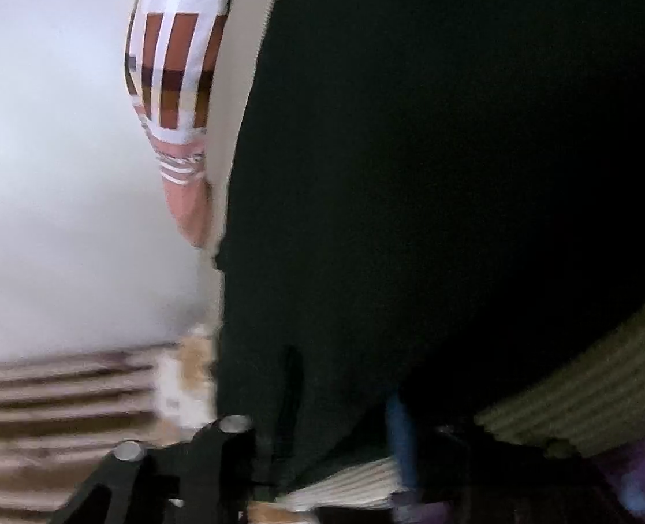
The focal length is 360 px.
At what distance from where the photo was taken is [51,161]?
22.17 inches

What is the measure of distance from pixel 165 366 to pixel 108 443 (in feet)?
1.27

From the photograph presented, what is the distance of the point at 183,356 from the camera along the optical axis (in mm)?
923

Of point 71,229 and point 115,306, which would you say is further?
point 115,306

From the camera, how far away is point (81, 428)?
3.037 feet

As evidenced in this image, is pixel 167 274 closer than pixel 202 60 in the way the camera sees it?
No

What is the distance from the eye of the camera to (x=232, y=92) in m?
0.31

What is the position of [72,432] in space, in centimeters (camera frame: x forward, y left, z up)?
(90.5, 87.6, -58.3)

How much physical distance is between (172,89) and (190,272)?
685 millimetres

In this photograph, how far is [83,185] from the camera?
0.64m

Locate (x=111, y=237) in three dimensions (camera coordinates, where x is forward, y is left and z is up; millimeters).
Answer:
(783, 532, 63)

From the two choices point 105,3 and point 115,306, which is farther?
point 115,306

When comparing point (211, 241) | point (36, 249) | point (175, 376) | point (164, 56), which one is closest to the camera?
point (164, 56)

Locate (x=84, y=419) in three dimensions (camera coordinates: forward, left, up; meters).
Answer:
(0.949, 0.839, -0.542)

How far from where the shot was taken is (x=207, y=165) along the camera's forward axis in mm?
482

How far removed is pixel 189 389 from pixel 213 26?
826 mm

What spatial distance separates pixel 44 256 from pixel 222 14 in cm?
77.6

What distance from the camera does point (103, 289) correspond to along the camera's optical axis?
90.9 centimetres

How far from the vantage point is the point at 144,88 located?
41.4 centimetres

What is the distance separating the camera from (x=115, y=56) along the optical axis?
472mm

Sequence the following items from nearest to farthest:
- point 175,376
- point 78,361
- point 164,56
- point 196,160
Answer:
point 164,56 → point 196,160 → point 175,376 → point 78,361

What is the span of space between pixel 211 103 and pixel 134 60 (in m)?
0.21

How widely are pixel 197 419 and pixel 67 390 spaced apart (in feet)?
2.10
